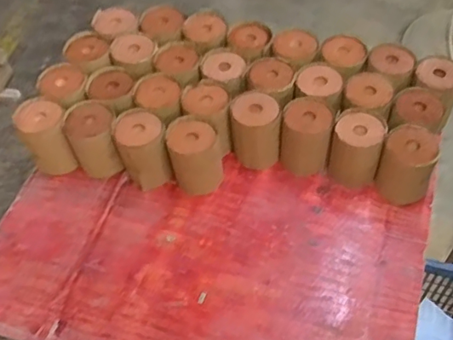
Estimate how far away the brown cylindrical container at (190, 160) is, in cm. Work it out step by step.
Edge pixels: (184, 115), (206, 194)
Actual size ≈ 13.8 cm
Size in the image = √((206 − 184)² + (194 − 115)²) = 82 px
Focal length ≈ 520 px
Distance from the camera = focal length × actual size / size in the image = 520 × 13.8 / 82 = 87.5 cm
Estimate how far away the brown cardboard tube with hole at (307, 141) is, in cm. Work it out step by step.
Edge pixels: (309, 96), (303, 176)
Actual size ≈ 13.7 cm
Size in the image = √((309 − 303)² + (176 − 96)²) = 80 px
Distance from the camera = focal length × actual size / size in the image = 520 × 13.7 / 80 = 89.0 cm
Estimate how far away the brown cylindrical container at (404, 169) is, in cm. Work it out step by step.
Edge pixels: (418, 125), (396, 205)
Actual size ≈ 13.7 cm
Size in the image = √((418 − 396)² + (205 − 125)²) = 83 px
Distance from the camera = focal length × actual size / size in the image = 520 × 13.7 / 83 = 85.8 cm
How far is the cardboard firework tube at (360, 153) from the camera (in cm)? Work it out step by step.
Edge pixels: (367, 112), (347, 187)
Actual size ≈ 13.0 cm
Size in the image = √((367 − 347)² + (187 − 112)²) = 78 px
Distance from the camera = focal length × actual size / size in the image = 520 × 13.0 / 78 = 86.7 cm
